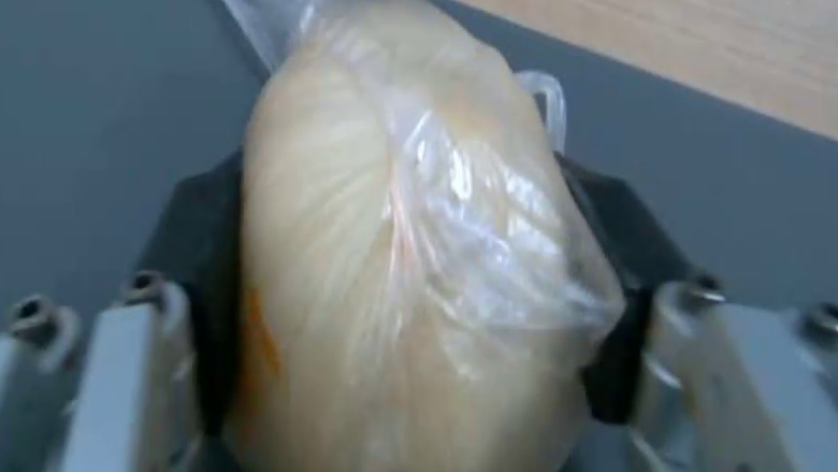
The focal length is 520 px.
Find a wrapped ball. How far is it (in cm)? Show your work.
Position in the image: (412, 261)
Edge pixels: (241, 235), (610, 262)
Size in the image = sqrt((610 - 241)**2 + (262 - 235)**2) = 370 px
True size ~ 6.2 cm
Distance from the camera = focal length * true size / size in the image = 520 * 6.2 / 370 = 8.7 cm
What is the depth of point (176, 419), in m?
0.077
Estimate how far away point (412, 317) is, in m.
0.080
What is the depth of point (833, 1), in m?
0.225
